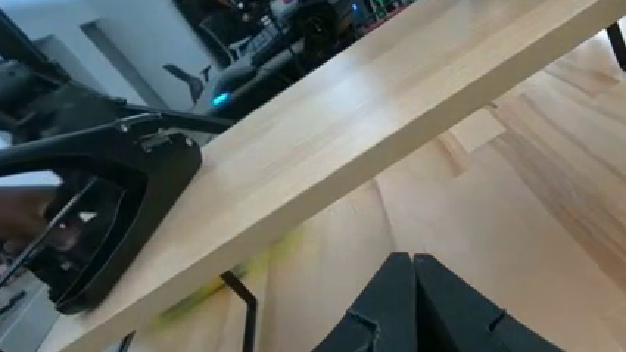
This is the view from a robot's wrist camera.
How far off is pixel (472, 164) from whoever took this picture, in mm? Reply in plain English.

From where the picture was taken, pixel (472, 164) is about 417mm away.

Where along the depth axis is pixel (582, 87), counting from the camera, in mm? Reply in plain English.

The z-distance from the camera to pixel (582, 87) is 405mm.

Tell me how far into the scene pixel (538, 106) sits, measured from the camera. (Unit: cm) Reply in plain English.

From the viewpoint of this photo, pixel (538, 106) is 42.5cm away.

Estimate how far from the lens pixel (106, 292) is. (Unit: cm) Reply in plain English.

From the lens, pixel (106, 292) is about 25.1cm away.

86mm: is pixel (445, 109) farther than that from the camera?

yes

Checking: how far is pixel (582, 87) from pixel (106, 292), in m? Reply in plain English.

Going straight from pixel (582, 87) to pixel (106, 292) covers 0.399m.

